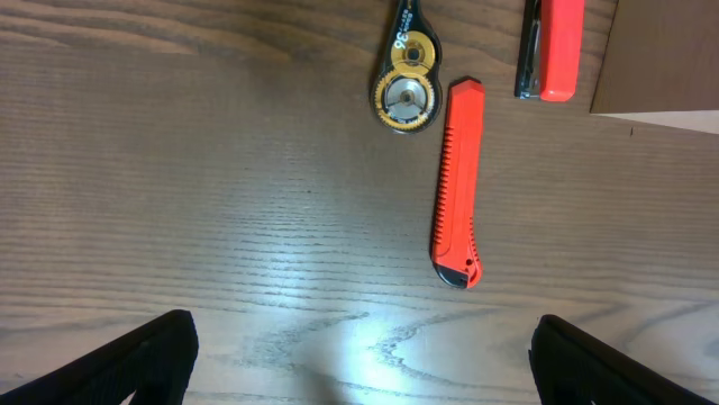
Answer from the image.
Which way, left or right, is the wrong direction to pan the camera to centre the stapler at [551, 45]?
left
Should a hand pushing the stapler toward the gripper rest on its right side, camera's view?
yes
